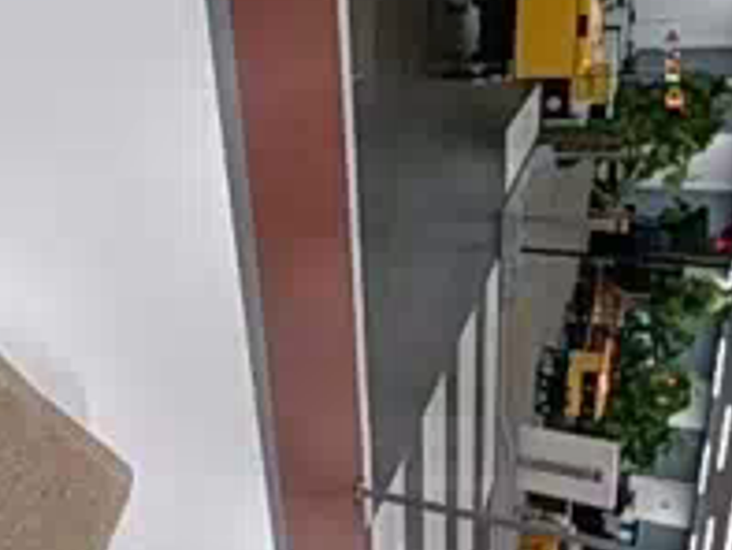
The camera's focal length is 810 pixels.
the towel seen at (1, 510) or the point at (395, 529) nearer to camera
The towel seen at (1, 510)

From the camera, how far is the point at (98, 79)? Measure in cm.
About 39.8 centimetres

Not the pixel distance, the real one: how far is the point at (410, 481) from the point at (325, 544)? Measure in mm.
About 1207 millimetres

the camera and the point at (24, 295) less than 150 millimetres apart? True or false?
False

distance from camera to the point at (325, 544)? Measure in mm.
About 3421 millimetres

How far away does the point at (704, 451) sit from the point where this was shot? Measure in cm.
About 1183.4 centimetres

